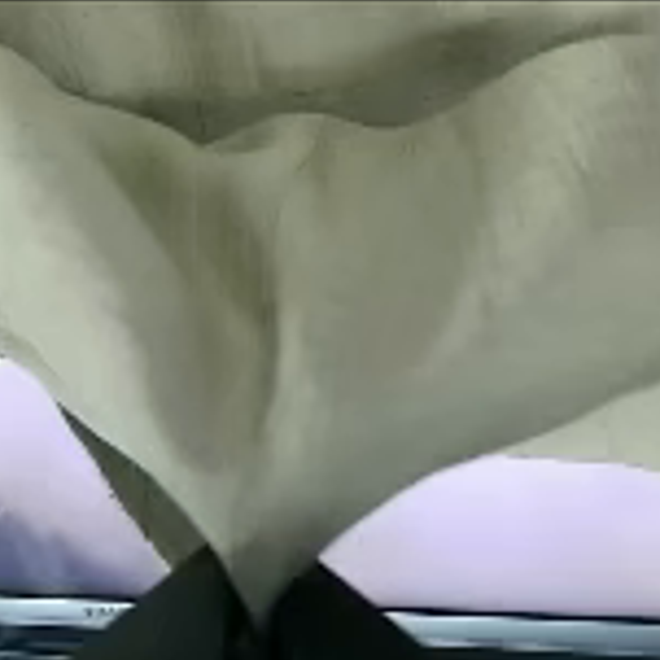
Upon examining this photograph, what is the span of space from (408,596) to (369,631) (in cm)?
24.5

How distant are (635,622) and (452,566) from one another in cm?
6.2

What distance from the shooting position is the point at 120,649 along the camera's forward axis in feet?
0.370

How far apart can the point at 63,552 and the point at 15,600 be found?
0.116 ft

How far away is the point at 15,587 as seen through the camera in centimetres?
40.2

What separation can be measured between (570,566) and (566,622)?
0.022m

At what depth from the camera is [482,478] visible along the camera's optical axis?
0.338 meters

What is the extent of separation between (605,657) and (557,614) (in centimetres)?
2.2

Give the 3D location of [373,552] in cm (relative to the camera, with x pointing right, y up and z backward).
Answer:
(1.6, -8.0, -35.7)

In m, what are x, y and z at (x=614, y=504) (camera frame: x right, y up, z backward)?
(0.091, -0.057, -0.330)

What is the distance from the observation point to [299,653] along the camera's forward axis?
118 mm

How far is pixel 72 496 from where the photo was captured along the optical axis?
0.380 meters

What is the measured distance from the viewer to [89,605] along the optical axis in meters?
0.392

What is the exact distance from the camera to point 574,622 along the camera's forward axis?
1.132ft

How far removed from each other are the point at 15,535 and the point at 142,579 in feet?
0.186

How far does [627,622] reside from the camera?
1.120ft

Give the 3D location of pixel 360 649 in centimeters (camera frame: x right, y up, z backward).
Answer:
(0.4, -3.8, -11.7)

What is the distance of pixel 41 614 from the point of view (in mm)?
399
